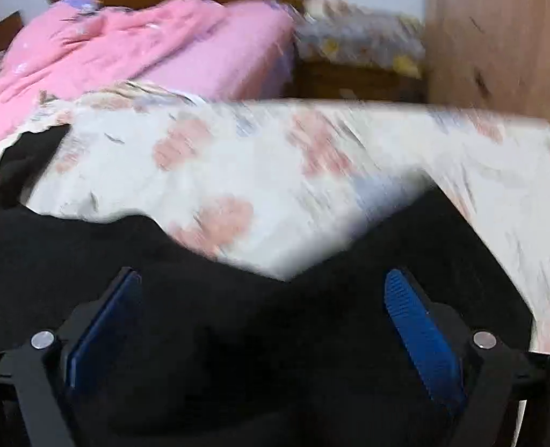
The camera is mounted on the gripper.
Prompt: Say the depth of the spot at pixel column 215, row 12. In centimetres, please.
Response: I'd say 115.5 centimetres.

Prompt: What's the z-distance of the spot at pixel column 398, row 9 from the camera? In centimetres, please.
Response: 137.7 centimetres, roughly.

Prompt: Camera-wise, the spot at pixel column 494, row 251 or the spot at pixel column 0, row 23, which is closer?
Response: Going with the spot at pixel column 494, row 251.

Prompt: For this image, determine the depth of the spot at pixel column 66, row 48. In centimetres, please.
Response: 107.7 centimetres or so.

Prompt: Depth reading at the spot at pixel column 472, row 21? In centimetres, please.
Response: It's about 66.6 centimetres away.

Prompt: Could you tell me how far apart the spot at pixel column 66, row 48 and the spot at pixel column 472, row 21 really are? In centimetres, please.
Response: Around 153.9 centimetres.

